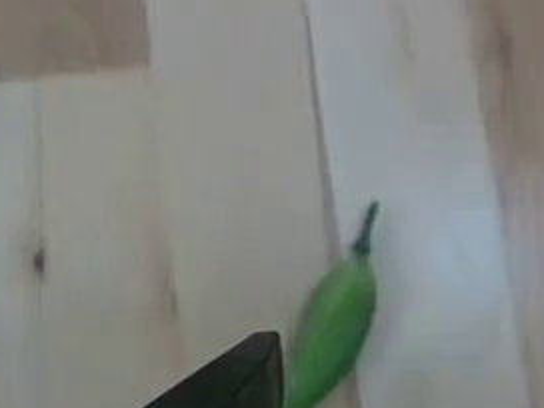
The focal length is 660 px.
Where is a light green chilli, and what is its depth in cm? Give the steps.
Position in the image: (331, 323)
Edge pixels: (300, 312), (367, 339)
Span in pixels = sqrt((367 - 300)**2 + (339 - 312)**2) = 72 px
Real span ~ 1.8 cm
Depth = focal length * real span / span in pixels = 660 * 1.8 / 72 = 16.5 cm
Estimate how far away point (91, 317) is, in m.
0.17
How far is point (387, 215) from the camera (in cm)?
17.5
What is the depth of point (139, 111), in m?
0.17
